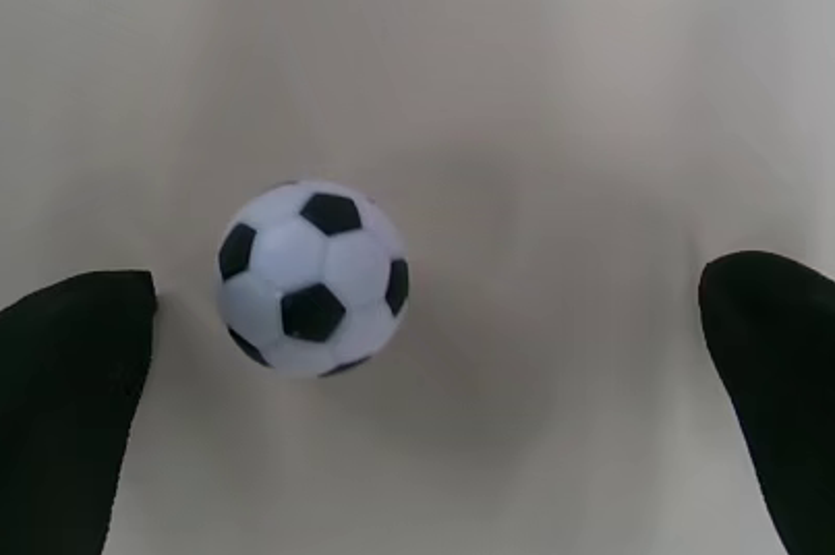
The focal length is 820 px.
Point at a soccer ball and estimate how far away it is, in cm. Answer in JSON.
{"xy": [313, 270], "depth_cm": 8.7}
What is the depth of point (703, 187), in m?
0.111
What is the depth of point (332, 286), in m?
0.087
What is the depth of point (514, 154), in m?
0.111
